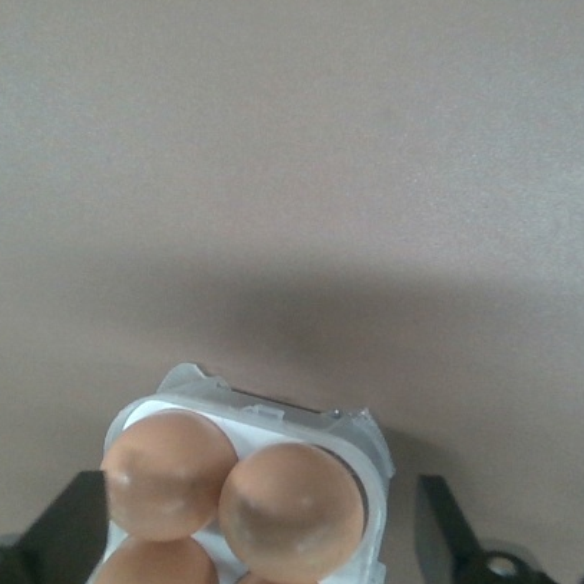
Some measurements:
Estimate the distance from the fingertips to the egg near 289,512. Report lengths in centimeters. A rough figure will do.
1
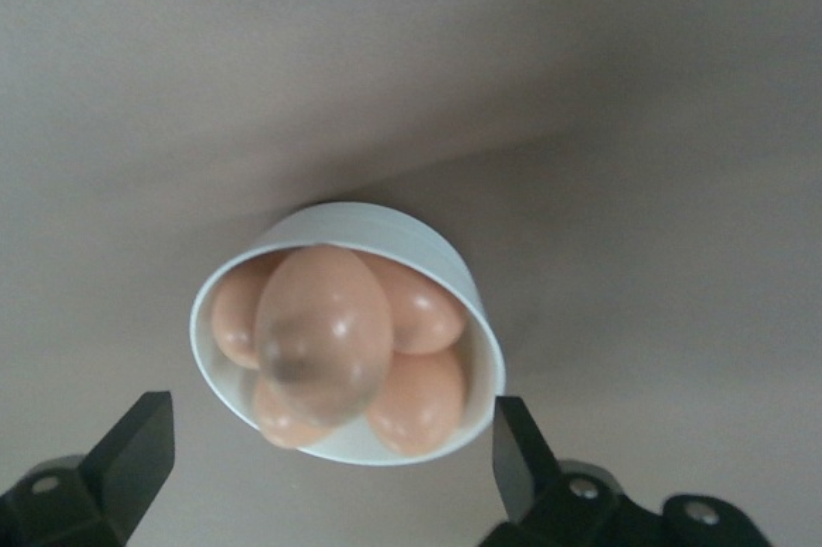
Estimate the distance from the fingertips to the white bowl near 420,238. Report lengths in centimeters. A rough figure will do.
6
